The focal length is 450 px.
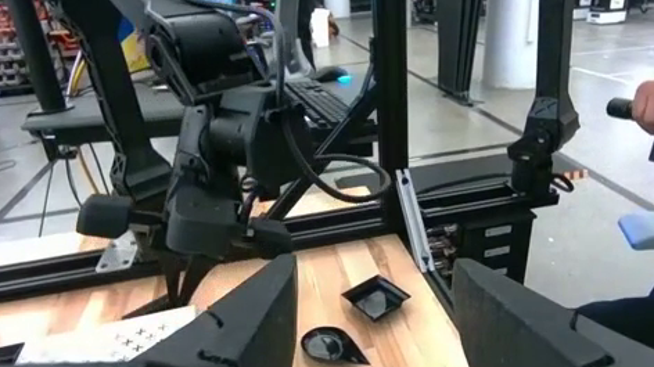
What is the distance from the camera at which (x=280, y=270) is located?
0.10m

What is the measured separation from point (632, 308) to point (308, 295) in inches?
18.28

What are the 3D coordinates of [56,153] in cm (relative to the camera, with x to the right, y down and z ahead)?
(-59.5, -6.6, 99.8)

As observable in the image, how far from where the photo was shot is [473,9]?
3572 millimetres

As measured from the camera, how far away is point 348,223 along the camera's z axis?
0.72 meters

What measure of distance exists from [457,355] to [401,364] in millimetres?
63

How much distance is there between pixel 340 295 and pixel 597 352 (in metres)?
0.53

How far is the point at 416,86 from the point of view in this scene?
182.73 inches

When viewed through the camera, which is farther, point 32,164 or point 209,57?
point 32,164

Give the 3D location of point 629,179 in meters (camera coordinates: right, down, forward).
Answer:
(1.799, -0.025, 2.599)

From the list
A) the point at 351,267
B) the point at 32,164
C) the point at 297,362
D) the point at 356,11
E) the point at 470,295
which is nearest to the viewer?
the point at 470,295

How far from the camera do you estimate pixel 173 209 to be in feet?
1.18

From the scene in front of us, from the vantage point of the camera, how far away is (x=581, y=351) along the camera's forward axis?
0.06 metres

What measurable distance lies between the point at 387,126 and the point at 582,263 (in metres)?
1.73

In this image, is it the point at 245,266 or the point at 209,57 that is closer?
the point at 209,57

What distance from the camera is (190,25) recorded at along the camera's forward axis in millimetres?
370

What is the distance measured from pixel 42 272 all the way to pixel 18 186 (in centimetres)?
330.5

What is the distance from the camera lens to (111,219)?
0.38 meters

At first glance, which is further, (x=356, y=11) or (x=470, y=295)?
(x=356, y=11)

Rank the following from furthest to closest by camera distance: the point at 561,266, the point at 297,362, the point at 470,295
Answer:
the point at 561,266 > the point at 297,362 > the point at 470,295

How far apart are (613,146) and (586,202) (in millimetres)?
943

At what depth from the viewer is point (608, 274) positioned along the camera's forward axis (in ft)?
6.06

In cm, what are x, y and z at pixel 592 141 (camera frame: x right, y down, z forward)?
(190.9, -29.9, 317.0)
